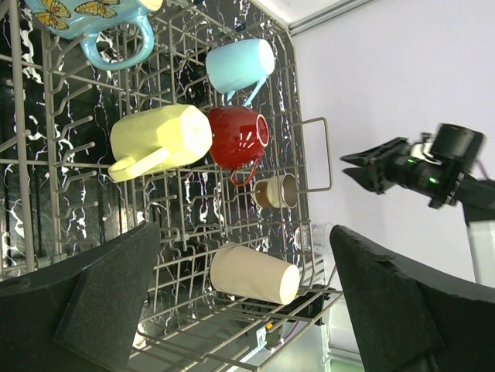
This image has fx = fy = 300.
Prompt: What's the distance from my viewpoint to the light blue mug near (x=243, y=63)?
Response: 0.514 m

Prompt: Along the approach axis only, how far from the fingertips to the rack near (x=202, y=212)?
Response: 0.251 m

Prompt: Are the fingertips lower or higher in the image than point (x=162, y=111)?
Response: lower

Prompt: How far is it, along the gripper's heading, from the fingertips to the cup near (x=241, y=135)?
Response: 0.306 m

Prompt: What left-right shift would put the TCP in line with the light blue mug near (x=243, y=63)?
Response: left by 0.010 m

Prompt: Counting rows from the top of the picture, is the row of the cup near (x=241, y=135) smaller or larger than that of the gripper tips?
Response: smaller

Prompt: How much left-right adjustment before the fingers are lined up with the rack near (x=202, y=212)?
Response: left by 0.087 m

